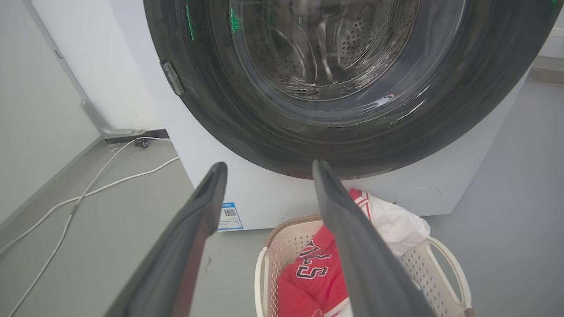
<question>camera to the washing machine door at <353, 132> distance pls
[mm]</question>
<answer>Approximately 353 millimetres.</answer>
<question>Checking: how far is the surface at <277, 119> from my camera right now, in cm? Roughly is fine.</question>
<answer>Approximately 36 centimetres.</answer>
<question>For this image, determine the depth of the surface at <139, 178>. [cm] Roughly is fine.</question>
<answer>Approximately 86 centimetres.</answer>
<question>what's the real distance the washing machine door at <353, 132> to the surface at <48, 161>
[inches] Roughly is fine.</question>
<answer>Approximately 44 inches.</answer>
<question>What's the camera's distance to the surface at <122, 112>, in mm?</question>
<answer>Approximately 1006 millimetres.</answer>
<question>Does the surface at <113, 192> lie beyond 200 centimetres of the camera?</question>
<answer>No.</answer>
